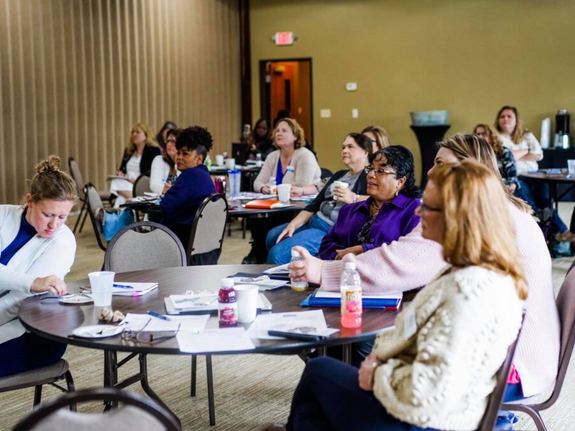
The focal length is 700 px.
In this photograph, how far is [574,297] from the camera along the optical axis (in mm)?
2119

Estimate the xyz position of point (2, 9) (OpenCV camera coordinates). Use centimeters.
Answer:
(-339, -245, 830)

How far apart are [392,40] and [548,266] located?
34.1ft

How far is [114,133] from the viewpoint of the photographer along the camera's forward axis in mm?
10168

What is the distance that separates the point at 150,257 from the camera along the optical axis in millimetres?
3214

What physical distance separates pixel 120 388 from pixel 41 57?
7.20 metres

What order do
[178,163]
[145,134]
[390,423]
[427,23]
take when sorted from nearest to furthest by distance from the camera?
[390,423], [178,163], [145,134], [427,23]

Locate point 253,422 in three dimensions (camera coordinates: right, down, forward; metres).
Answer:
(-0.14, 0.87, 2.95)

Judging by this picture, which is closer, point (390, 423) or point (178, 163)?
point (390, 423)

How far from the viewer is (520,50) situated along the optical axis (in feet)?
37.1

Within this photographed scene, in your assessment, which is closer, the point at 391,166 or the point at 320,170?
the point at 391,166

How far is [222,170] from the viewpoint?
799cm

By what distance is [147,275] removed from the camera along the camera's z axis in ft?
9.03

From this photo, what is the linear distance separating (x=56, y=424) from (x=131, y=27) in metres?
9.78

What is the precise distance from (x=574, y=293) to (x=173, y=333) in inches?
47.2

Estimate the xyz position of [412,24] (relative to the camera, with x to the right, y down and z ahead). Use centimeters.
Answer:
(211, -321, 1187)

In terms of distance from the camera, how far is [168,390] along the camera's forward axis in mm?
3303

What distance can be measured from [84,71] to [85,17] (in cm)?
72

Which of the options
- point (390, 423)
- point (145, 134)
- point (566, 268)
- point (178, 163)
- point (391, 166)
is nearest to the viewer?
point (390, 423)

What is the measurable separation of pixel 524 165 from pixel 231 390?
5.18 meters

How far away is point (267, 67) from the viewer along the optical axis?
1311 cm

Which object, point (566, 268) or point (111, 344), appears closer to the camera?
point (111, 344)

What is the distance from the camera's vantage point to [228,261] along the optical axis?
638 centimetres
